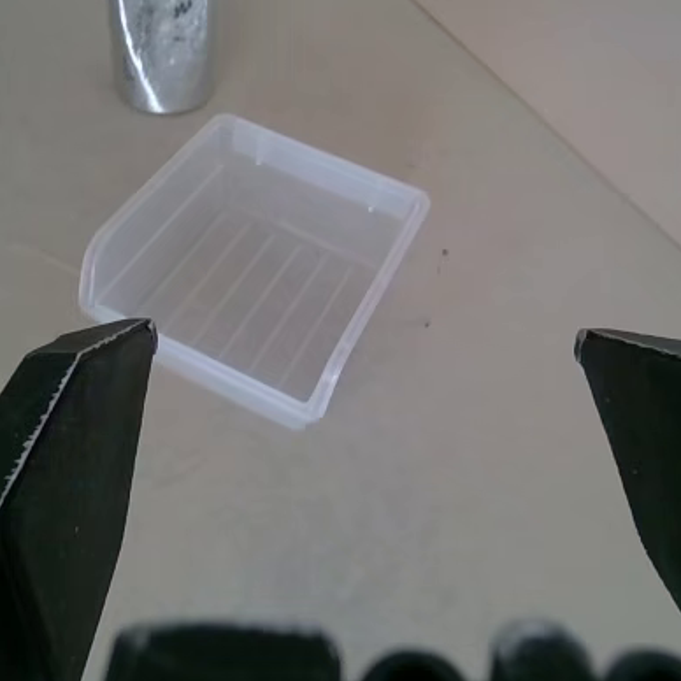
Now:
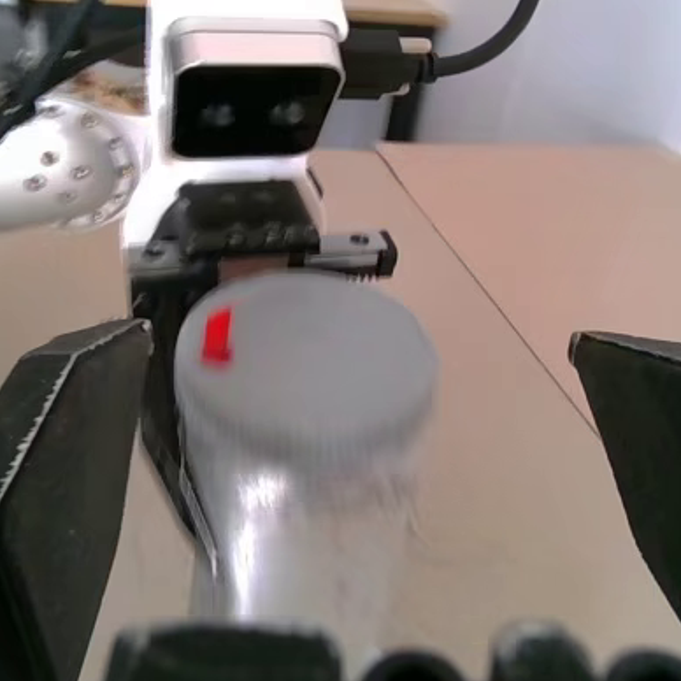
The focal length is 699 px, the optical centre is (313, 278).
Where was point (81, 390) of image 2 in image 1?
on the gripper
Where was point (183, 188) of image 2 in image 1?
out of view
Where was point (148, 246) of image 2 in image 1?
out of view
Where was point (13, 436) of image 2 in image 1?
on the gripper
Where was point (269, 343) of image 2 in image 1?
out of view
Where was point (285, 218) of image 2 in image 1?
out of view
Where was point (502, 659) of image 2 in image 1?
on the gripper
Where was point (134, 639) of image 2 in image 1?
on the gripper
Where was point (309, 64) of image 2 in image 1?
out of view
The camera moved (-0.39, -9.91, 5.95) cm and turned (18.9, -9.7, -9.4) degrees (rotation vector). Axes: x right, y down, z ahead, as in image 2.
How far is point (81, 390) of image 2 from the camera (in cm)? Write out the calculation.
Match in image 1: it moves with the camera, so can't triangulate
Estimated depth ≈ 7.6 cm
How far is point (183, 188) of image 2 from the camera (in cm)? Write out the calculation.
Match in image 1: out of view, so can't triangulate
Estimated depth ≈ 19.3 cm
